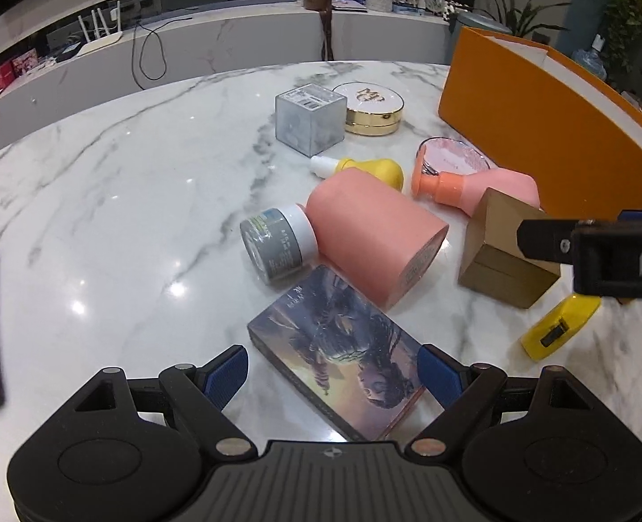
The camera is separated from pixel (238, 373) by thirteen centimetres.
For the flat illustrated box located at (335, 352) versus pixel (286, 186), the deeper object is pixel (286, 186).
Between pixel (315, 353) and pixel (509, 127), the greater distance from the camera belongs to pixel (509, 127).
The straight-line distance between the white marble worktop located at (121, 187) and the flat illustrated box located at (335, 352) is twenty-four centimetres.
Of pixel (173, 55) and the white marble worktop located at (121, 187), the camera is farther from pixel (173, 55).
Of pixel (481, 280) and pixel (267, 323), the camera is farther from pixel (481, 280).
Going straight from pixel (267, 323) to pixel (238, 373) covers four centimetres.
